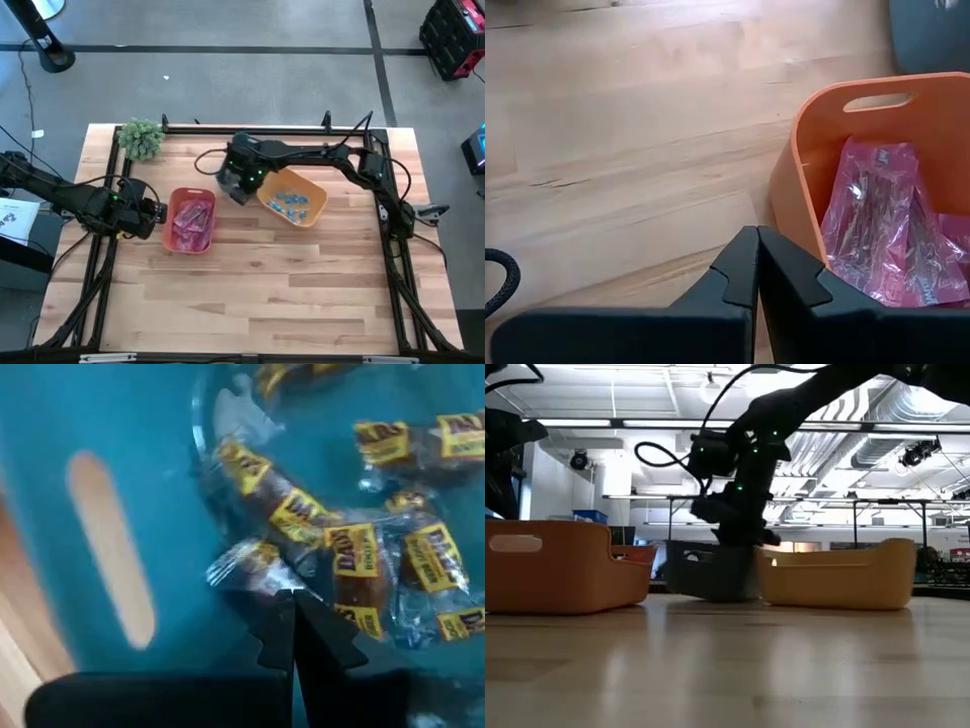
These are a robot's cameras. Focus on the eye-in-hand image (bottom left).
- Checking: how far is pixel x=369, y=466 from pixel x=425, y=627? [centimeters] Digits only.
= 6.6
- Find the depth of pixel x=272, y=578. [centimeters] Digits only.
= 12.9
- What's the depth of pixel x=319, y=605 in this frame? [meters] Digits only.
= 0.089
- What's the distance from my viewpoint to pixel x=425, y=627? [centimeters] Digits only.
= 11.9
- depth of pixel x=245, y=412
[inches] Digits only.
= 5.5
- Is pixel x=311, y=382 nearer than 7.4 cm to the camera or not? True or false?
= false
